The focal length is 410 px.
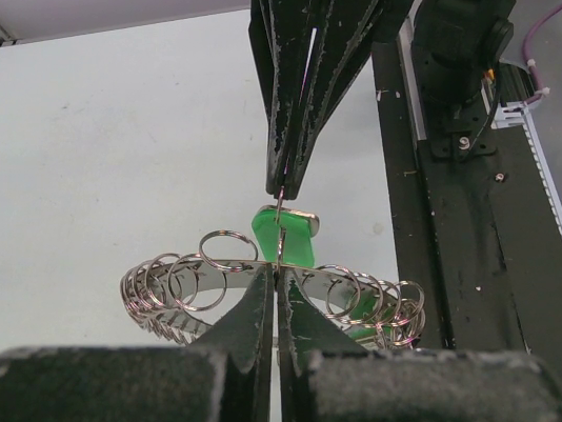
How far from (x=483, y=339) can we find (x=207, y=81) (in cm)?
48.9

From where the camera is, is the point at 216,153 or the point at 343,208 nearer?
the point at 343,208

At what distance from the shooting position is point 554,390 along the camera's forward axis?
0.033 metres

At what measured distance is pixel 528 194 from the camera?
42.4 centimetres

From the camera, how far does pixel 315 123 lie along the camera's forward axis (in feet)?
0.458

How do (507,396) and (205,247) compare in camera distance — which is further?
(205,247)

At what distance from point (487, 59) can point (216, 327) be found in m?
0.421

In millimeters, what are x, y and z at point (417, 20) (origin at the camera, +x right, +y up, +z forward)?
(136, 190, 416)

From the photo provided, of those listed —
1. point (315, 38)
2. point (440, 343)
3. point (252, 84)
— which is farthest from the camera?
point (252, 84)

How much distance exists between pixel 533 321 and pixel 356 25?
34.6 centimetres

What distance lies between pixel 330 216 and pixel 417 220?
92 mm

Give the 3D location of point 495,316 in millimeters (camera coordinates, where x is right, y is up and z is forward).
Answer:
(196, -96, 370)

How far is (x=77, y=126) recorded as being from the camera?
61.2 cm

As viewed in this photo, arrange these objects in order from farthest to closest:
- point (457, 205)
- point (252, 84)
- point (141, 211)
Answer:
point (252, 84), point (141, 211), point (457, 205)

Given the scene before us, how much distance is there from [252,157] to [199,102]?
0.137 meters

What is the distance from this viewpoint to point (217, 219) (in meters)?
0.482

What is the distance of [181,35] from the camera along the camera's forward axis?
68.4cm

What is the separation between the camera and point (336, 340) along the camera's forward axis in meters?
0.083

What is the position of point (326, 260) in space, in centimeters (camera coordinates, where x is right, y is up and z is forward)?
(4.8, -5.2, 43.2)

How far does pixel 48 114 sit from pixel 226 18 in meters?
0.322

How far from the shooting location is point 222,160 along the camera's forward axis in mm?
527

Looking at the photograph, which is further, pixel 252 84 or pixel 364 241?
pixel 252 84

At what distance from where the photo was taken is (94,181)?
54.8 cm
